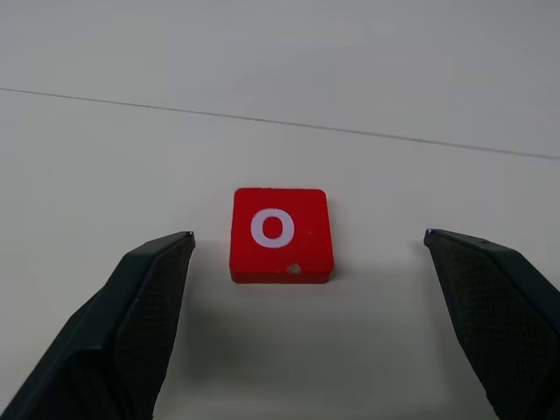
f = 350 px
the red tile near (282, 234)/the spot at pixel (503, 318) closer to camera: The spot at pixel (503, 318)
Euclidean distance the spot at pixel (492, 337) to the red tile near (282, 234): 6.0 centimeters
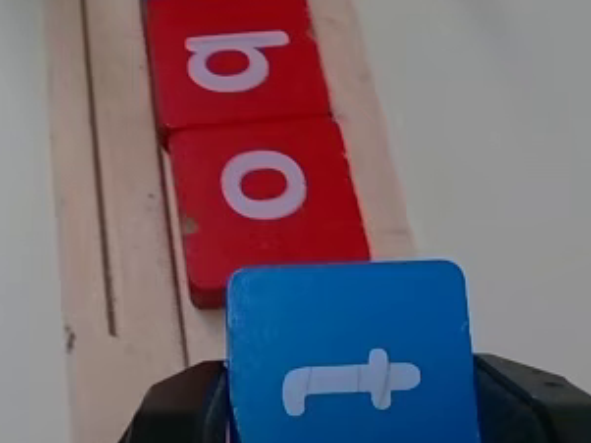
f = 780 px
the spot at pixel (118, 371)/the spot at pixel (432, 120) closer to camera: The spot at pixel (118, 371)
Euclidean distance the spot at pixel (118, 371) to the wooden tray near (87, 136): 4.4 centimeters
